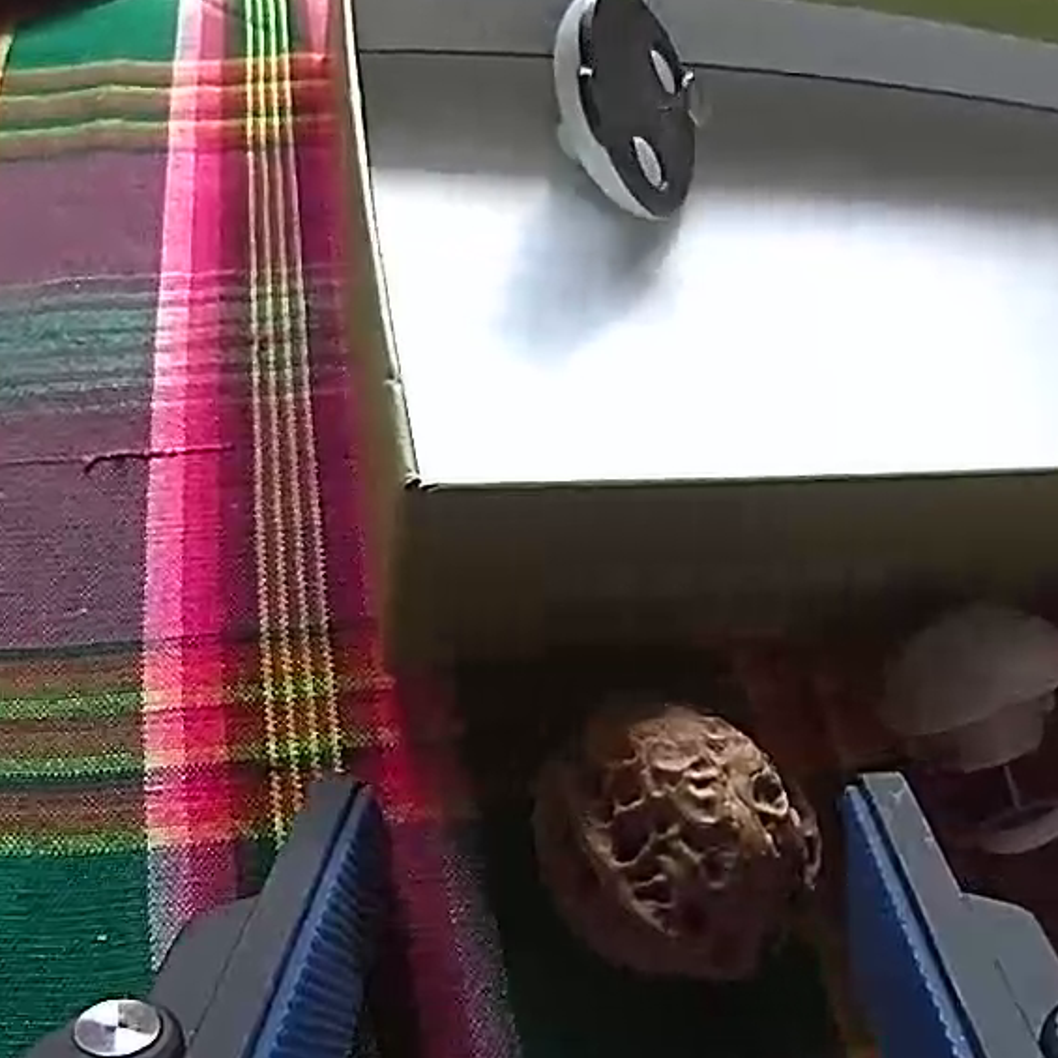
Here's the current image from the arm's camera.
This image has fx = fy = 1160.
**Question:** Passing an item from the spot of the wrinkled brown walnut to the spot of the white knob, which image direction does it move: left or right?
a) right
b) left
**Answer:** a

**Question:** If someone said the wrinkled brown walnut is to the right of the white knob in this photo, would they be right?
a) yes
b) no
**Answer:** b

